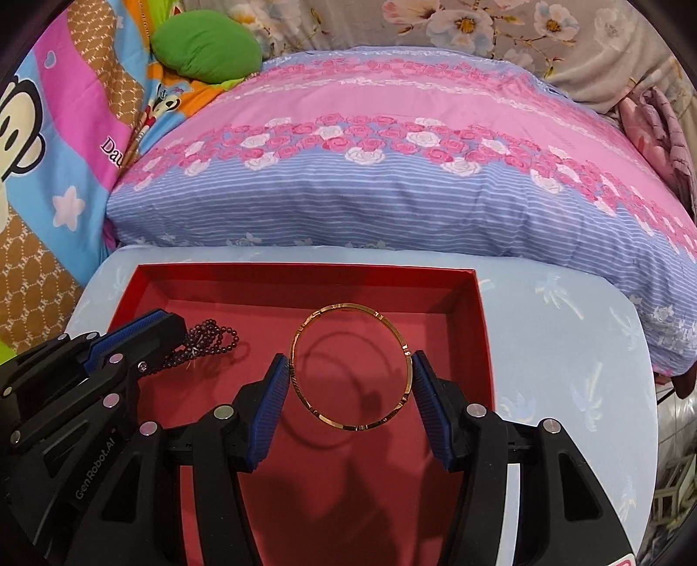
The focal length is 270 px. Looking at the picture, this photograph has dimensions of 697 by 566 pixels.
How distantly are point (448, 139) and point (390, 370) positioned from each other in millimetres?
247

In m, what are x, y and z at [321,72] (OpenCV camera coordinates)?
(-0.066, -0.507, 0.467)

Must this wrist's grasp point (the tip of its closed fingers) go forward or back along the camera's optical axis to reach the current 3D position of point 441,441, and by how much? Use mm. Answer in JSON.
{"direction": "back", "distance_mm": 60}

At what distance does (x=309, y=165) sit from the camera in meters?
0.23

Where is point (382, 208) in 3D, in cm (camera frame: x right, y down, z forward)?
(2.7, -7.2, 22.0)

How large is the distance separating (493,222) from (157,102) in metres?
0.66

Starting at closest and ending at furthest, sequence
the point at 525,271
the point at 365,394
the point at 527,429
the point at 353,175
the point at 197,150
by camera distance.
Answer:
the point at 527,429, the point at 365,394, the point at 525,271, the point at 353,175, the point at 197,150

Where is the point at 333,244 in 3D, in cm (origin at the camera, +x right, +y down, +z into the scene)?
(-1.6, -4.7, 25.8)

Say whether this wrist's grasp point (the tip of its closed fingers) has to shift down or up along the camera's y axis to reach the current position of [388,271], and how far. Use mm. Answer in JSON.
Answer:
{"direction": "up", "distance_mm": 48}

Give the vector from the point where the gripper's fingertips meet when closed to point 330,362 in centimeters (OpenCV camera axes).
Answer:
(-1.3, 0.7, 3.5)

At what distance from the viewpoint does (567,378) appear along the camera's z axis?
0.450 feet

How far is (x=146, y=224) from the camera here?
0.27 meters

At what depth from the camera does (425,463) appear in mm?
126

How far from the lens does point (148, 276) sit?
0.552 feet

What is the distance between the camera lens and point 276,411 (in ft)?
0.30

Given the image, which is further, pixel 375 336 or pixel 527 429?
pixel 375 336

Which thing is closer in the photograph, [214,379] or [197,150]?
[214,379]

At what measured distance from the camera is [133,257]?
0.804 ft

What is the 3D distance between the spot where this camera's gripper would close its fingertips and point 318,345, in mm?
46

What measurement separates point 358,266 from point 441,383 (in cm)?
7.9

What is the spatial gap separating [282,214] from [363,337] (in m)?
0.14

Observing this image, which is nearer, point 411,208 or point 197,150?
point 411,208

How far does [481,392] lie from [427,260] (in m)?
0.12

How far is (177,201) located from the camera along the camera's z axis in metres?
0.24

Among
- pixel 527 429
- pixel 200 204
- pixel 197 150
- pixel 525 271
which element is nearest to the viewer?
pixel 527 429

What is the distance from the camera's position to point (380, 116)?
285 millimetres

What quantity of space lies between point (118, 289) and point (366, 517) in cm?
31.7
